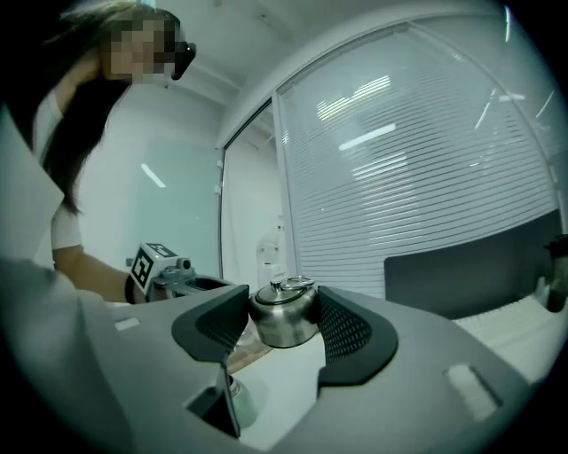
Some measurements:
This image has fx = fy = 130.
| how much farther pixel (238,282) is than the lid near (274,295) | 57.0 in. |
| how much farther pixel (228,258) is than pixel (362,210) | 41.6 in. |
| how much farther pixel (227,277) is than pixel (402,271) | 44.5 in. |
